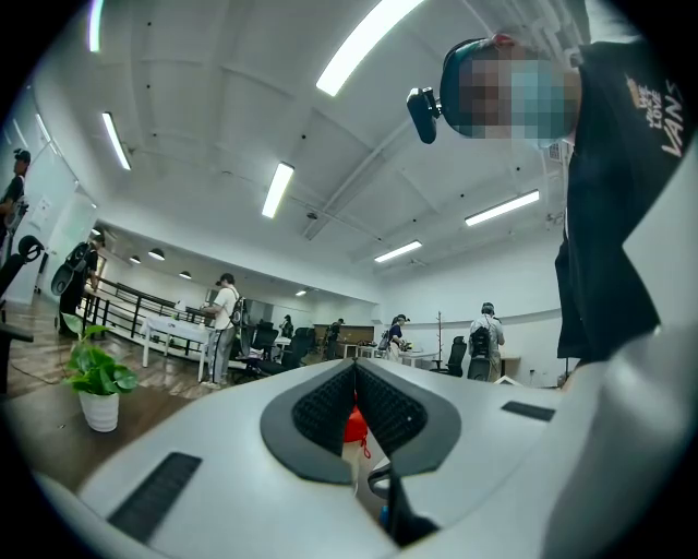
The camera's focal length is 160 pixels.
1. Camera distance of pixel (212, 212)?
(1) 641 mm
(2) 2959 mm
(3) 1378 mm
2
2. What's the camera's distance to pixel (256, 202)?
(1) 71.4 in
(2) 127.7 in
2
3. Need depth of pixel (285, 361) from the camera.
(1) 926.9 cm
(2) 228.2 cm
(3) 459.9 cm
2
